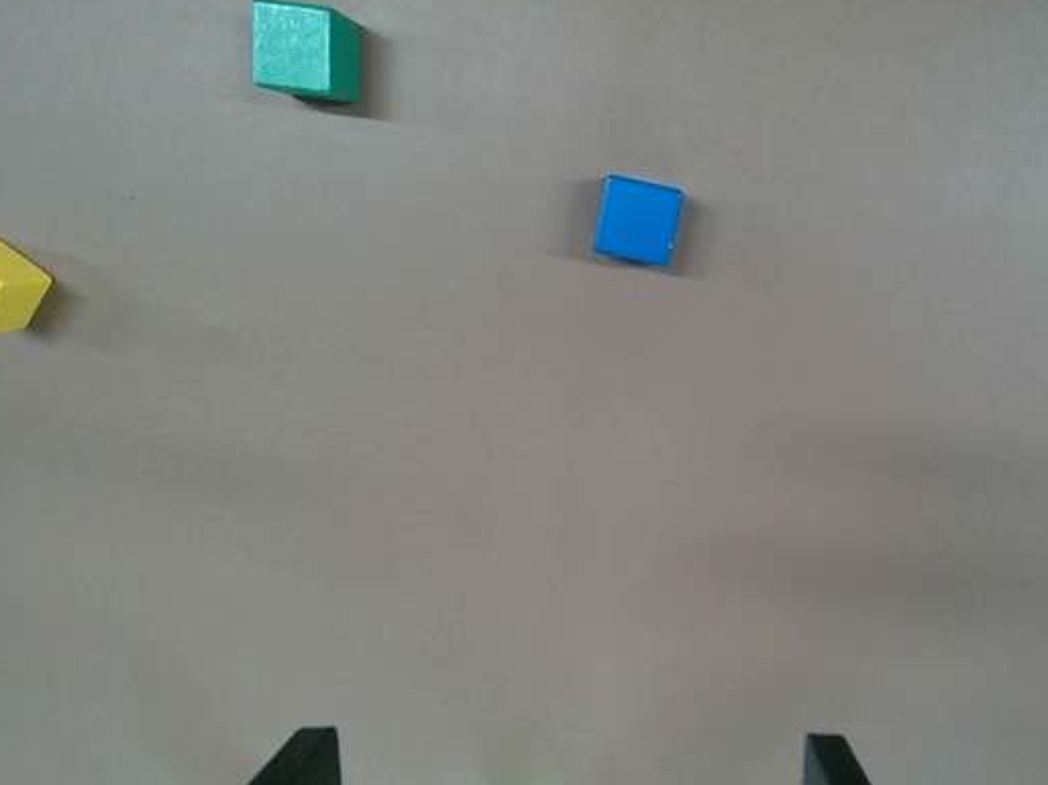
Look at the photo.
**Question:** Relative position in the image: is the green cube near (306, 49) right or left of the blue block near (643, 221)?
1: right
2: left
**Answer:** 2: left

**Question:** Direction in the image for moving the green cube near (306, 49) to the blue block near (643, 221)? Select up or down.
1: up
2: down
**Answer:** 2: down

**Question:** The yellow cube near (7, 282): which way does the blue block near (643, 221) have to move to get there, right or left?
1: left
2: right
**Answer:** 1: left

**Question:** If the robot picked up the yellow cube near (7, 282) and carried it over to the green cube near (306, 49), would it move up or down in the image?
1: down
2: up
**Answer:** 2: up

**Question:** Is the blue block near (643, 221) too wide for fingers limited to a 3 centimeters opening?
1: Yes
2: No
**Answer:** 1: Yes

